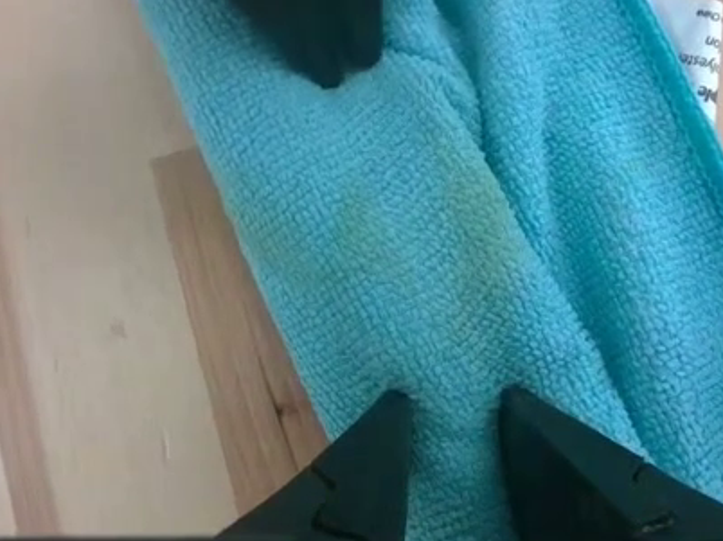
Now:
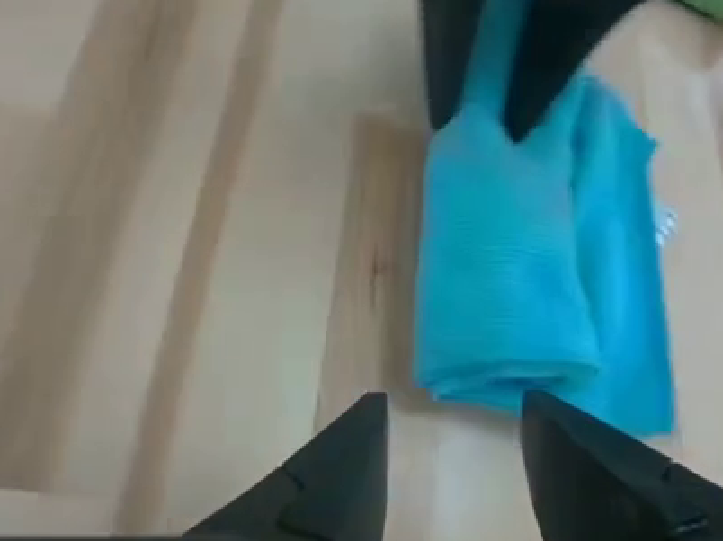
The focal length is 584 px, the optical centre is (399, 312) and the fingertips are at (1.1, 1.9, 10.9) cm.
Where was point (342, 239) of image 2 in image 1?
[206, 371]
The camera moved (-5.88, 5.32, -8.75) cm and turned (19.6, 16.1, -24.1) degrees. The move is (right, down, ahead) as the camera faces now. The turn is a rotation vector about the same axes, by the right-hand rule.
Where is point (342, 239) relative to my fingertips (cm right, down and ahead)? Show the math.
In image 1: (206, 371)
Lens distortion: small
Without the rotation = (206, 371) rotated by (-19.6, -16.1, 24.1) degrees = (-80, 461)
Parallax in x = -80 - 342 = -422 px
Pixels from centre = -80 - 399 = -479 px
Depth = (focal length * move right - pixels from centre * move ahead) / parallax = (584 * (-5.88) - (-479) * (-8.75)) / (-422) = (-3433.92 - 4191.25) / (-422) = -7625.17 / (-422) = 18.1 cm
Right of the camera = (x - centre x) * depth / focal length = (342 - 399) * 18.1 / 584 = -1.8 cm
Down from the camera = (y - centre y) * depth / focal length = (239 - 312) * 18.1 / 584 = -2.3 cm
Offset = (right, down, depth) - fingertips = (-1.8, -2.3, 18.1) - (1.1, 1.9, 10.9) = (-2.9, -4.2, 7.2) cm
Between the fingers? no
